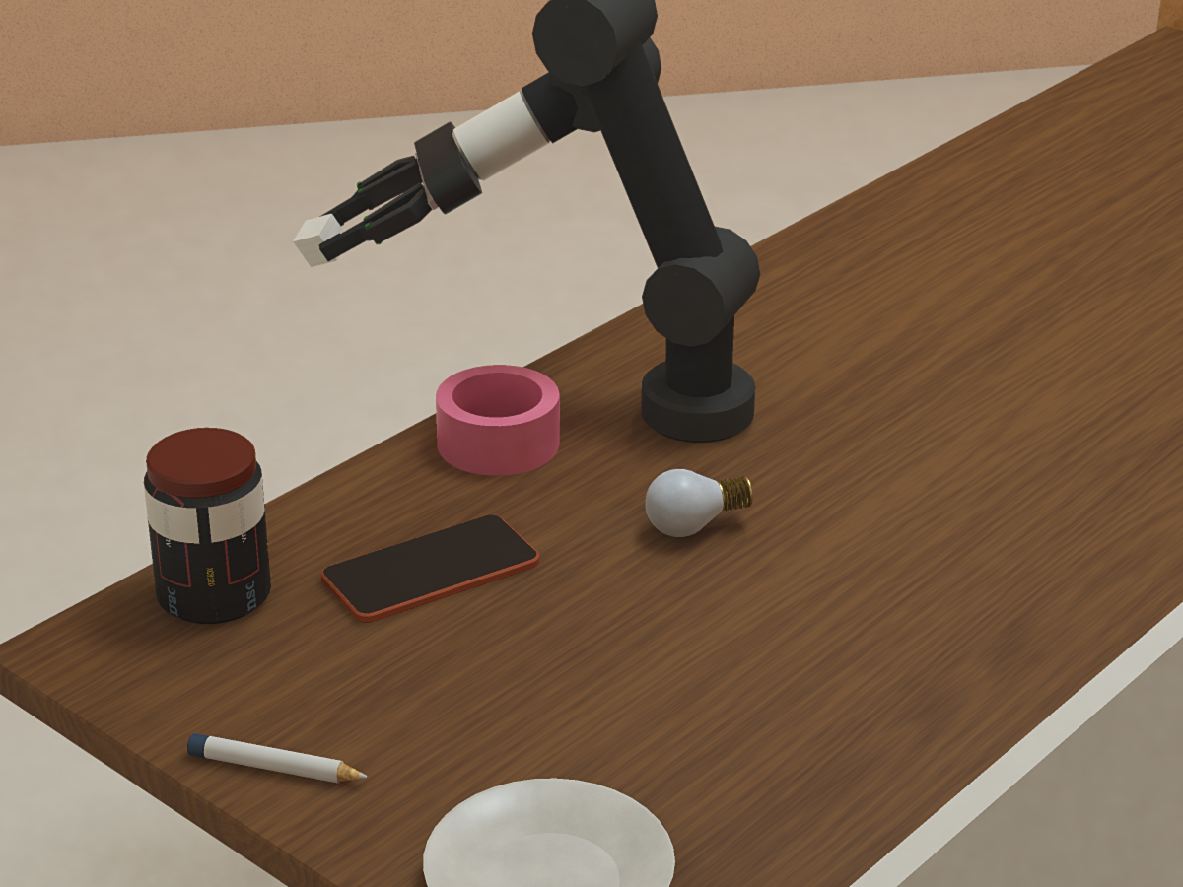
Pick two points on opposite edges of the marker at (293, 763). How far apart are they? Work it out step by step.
Physical span ≈ 13.0 cm
Opposite edges: (187, 743), (366, 777)
Span in the image = √((366 - 187)² + (777 - 743)²) = 182 px
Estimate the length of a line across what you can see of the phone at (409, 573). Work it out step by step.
Physical span ≈ 15.9 cm
Opposite edges: (337, 598), (521, 537)
Span in the image = √((521 - 337)² + (598 - 537)²) = 194 px
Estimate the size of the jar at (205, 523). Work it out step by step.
Physical span ≈ 14.7 cm
Opposite edges: (198, 427), (214, 623)
Span in the image = √((214 - 198)² + (623 - 427)²) = 197 px
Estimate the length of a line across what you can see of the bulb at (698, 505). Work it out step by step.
Physical span ≈ 4.4 cm
Opposite edges: (698, 474), (698, 530)
Span in the image = 530 - 474 = 56 px
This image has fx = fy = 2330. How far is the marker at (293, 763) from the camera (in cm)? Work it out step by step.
Distance from the camera = focal length × physical span / span in the image = 2330 × 13.0 / 182 = 166.4 cm
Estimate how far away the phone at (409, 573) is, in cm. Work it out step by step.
Distance from the camera = focal length × physical span / span in the image = 2330 × 15.9 / 194 = 191.0 cm
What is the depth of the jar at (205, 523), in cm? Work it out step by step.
Distance from the camera = focal length × physical span / span in the image = 2330 × 14.7 / 197 = 173.9 cm
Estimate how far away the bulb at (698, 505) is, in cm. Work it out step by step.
Distance from the camera = focal length × physical span / span in the image = 2330 × 4.4 / 56 = 183.1 cm
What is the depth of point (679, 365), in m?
1.973
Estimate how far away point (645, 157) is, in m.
1.892
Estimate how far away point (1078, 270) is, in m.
2.269
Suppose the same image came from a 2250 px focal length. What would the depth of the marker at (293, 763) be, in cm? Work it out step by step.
Distance from the camera = focal length × physical span / span in the image = 2250 × 13.0 / 182 = 160.7 cm
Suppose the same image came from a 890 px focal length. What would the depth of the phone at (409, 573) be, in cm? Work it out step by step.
Distance from the camera = focal length × physical span / span in the image = 890 × 15.9 / 194 = 72.9 cm
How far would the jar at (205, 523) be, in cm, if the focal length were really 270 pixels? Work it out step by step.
Distance from the camera = focal length × physical span / span in the image = 270 × 14.7 / 197 = 20.1 cm
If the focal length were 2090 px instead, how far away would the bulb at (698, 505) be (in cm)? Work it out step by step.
Distance from the camera = focal length × physical span / span in the image = 2090 × 4.4 / 56 = 164.2 cm
